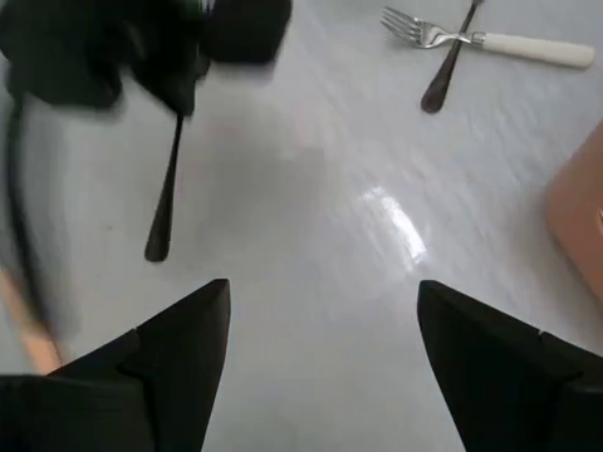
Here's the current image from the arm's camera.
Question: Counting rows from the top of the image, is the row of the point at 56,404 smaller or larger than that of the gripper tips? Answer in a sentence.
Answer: The row number is larger for the point at 56,404.

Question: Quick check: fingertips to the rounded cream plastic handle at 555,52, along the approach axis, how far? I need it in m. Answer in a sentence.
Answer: Depth-wise, along the approach, the rounded cream plastic handle at 555,52 lies in front of the fingers by 0.252 m.

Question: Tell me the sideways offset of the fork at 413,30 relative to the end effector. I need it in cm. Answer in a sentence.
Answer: The left-right offset of the fork at 413,30 with respect to the end effector is 9.8 cm right.

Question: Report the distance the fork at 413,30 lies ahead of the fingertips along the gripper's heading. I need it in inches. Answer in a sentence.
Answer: In the gripper's forward direction, the gap from the tips to the fork at 413,30 measures 11.7 in.

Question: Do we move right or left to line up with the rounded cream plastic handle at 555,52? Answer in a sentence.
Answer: To bring the tool in line with the rounded cream plastic handle at 555,52, nudge it right.

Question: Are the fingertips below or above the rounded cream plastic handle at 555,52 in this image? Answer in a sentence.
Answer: The fingertips appear below the rounded cream plastic handle at 555,52 in the image.

